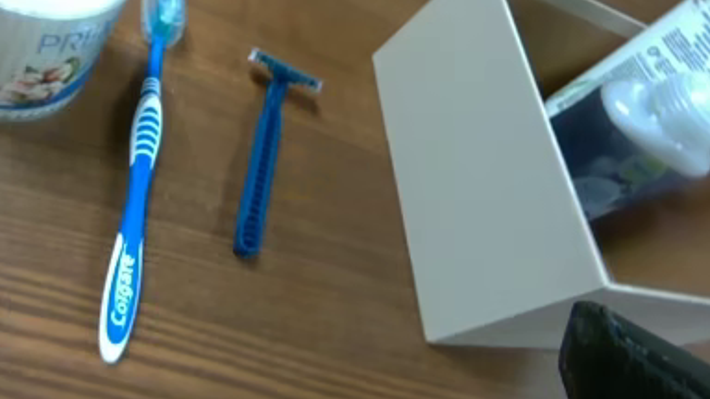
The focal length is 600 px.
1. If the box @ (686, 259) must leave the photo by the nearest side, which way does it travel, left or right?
right
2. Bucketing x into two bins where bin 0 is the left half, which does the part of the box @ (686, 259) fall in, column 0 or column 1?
column 1
